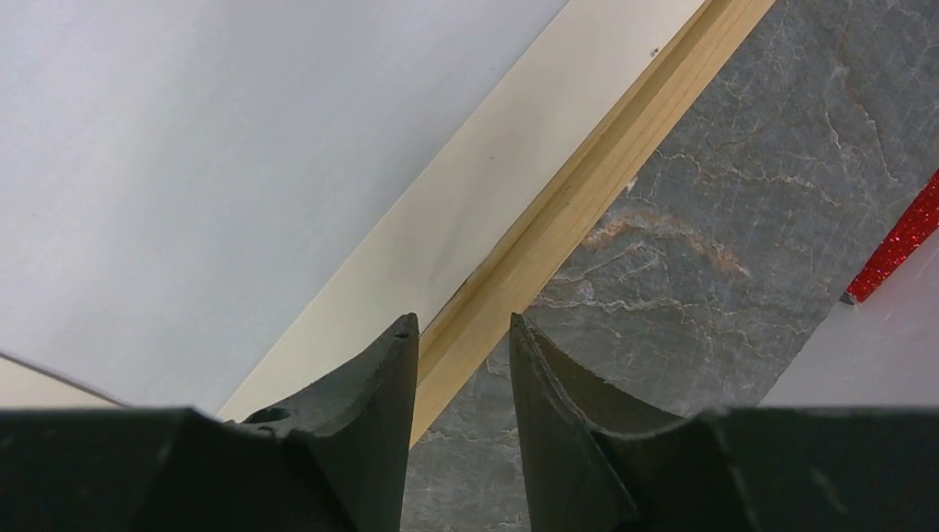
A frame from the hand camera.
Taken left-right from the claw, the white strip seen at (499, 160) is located 1.3 cm to the right.
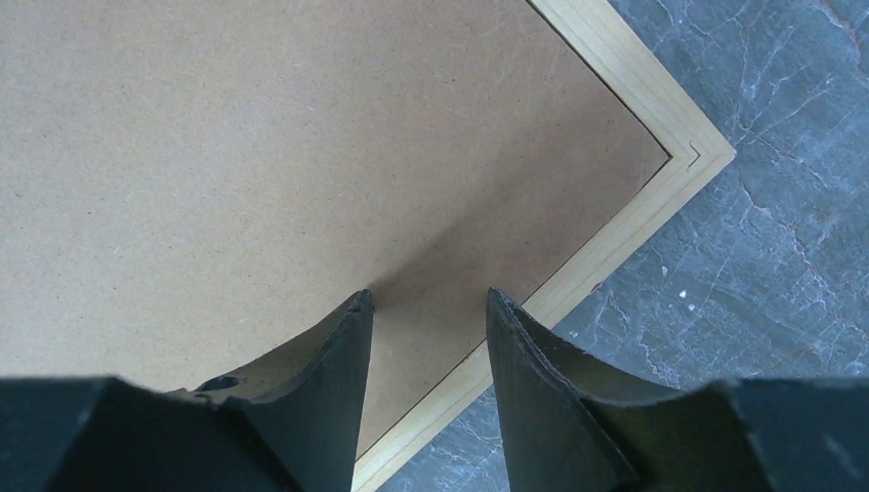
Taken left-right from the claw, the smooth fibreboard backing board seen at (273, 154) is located 5.2 cm to the left.
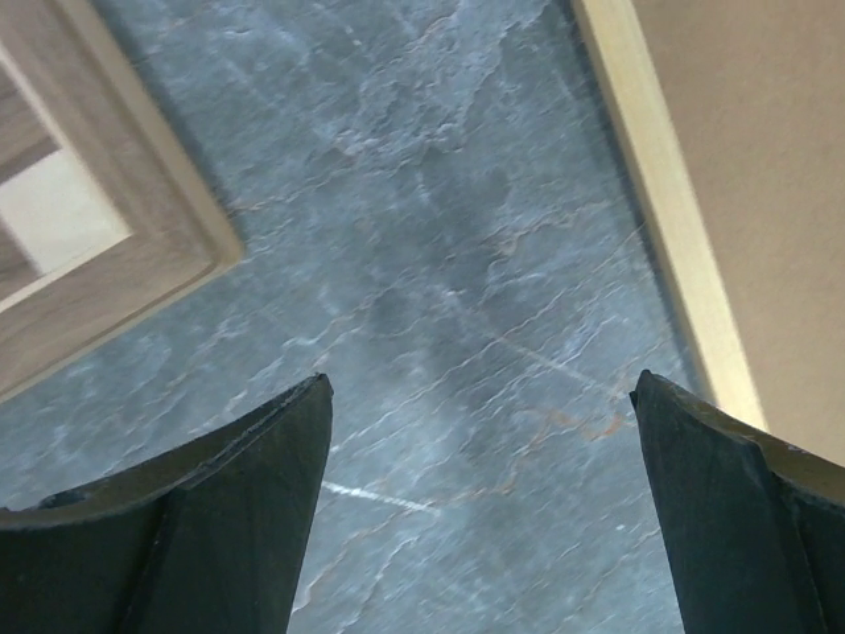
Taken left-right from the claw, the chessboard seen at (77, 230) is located 13.4 cm to the left.
